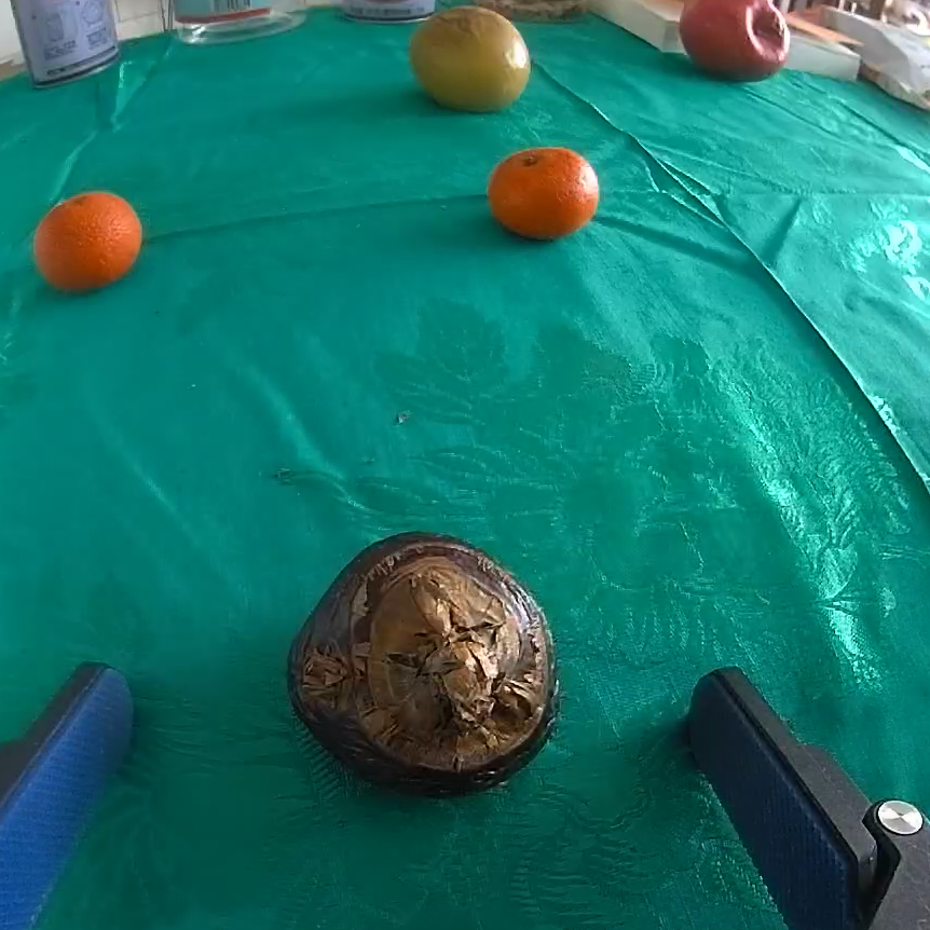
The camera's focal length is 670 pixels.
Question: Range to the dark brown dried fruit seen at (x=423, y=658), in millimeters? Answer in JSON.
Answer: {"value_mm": 91}

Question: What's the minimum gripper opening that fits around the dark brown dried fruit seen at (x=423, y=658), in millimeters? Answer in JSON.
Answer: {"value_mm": 40}

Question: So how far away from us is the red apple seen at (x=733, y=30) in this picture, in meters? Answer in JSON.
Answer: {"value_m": 0.287}

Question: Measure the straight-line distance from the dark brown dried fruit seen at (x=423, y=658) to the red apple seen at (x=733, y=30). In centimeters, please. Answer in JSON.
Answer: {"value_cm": 39.4}

